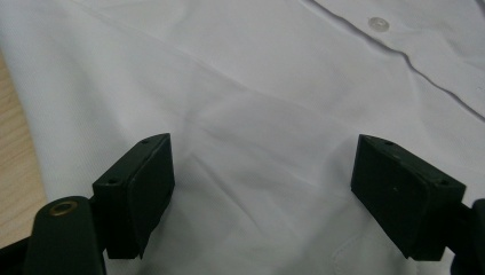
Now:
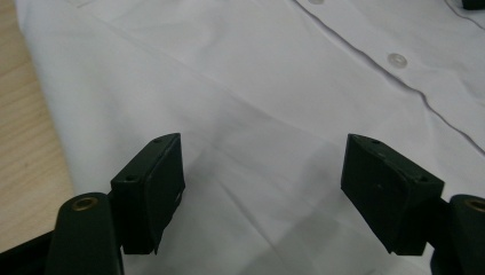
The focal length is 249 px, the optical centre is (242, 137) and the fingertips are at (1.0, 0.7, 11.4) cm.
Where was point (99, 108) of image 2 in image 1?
[71, 90]
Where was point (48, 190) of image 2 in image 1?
[16, 175]
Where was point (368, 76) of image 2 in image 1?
[349, 41]
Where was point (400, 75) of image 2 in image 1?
[382, 38]
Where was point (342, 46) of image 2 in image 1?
[320, 13]
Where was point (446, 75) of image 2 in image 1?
[430, 35]
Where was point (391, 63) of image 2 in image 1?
[372, 27]
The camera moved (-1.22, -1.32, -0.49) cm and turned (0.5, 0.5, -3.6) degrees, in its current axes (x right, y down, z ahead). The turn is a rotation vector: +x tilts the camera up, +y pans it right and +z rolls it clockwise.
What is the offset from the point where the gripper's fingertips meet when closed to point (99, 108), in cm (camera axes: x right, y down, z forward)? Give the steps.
Match in image 1: (71, 90)
Lens distortion: small
Without the rotation = (71, 90) rotated by (-0.5, -0.5, 3.6) degrees = (71, 81)
Shift in x = 71 − 99 = -28 px
Pixels from centre = 71 − 242 = -171 px
Depth = (focal length × move right − pixels from centre × move ahead) ÷ shift = (249 × (-1.22) − (-171) × (-0.49)) ÷ (-28) = (-303.78 − 83.79) ÷ (-28) = -387.57 ÷ (-28) = 13.8 cm
Right of the camera = (x − centre x) × depth ÷ focal length = (99 − 242) × 13.8 ÷ 249 = -7.9 cm
Down from the camera = (y − centre y) × depth ÷ focal length = (108 − 137) × 13.8 ÷ 249 = -1.6 cm
Offset = (right, down, depth) − fingertips = (-7.9, -1.6, 13.8) − (1.0, 0.7, 11.4) = (-8.9, -2.3, 2.4) cm
Would the fingertips close on that exact spot? no
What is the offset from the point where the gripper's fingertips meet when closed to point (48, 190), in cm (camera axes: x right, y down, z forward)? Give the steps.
Match in image 1: (16, 175)
Lens distortion: small
Without the rotation = (16, 175) rotated by (-0.5, -0.5, 3.6) degrees = (10, 163)
Shift in x = 10 − 48 = -38 px
Pixels from centre = 10 − 242 = -232 px
Depth = (focal length × move right − pixels from centre × move ahead) ÷ shift = (249 × (-1.22) − (-232) × (-0.49)) ÷ (-38) = (-303.78 − 113.68) ÷ (-38) = -417.46 ÷ (-38) = 11.0 cm
Right of the camera = (x − centre x) × depth ÷ focal length = (48 − 242) × 11.0 ÷ 249 = -8.6 cm
Down from the camera = (y − centre y) × depth ÷ focal length = (190 − 137) × 11.0 ÷ 249 = 2.3 cm
Offset = (right, down, depth) − fingertips = (-8.6, 2.3, 11.0) − (1.0, 0.7, 11.4) = (-9.6, 1.6, -0.4) cm
Would the fingertips close on that exact spot? no
